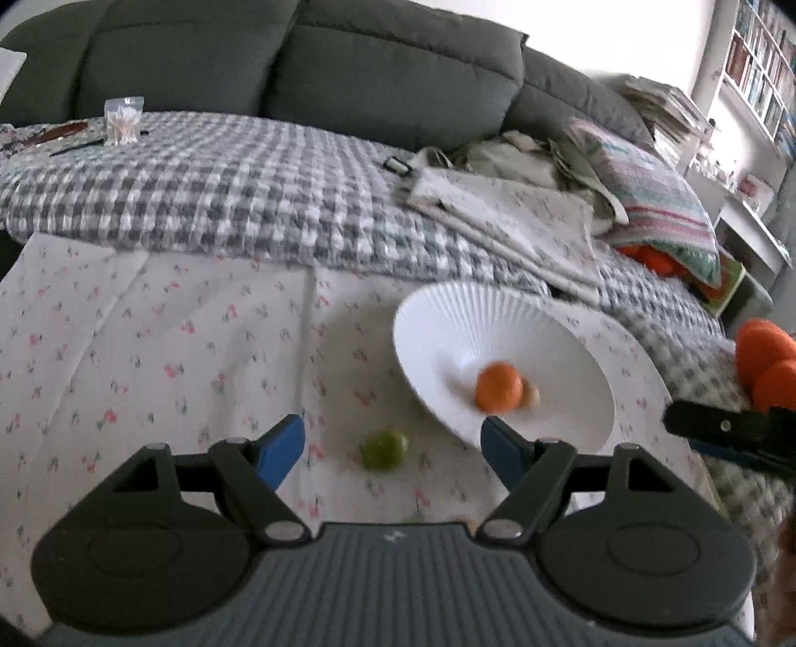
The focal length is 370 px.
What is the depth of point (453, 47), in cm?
69.8
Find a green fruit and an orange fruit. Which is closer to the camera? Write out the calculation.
Green fruit: pixel (384, 449), depth ≈ 22.8 cm
Orange fruit: pixel (498, 387), depth ≈ 28.1 cm
Compare the depths: 22.8 < 28.1
Closer: green fruit
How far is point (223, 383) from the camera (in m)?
0.255
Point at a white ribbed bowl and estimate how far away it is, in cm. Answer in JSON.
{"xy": [448, 329], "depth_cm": 34.4}
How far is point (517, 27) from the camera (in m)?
0.819
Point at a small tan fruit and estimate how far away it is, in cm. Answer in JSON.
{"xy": [531, 396], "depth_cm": 30.2}
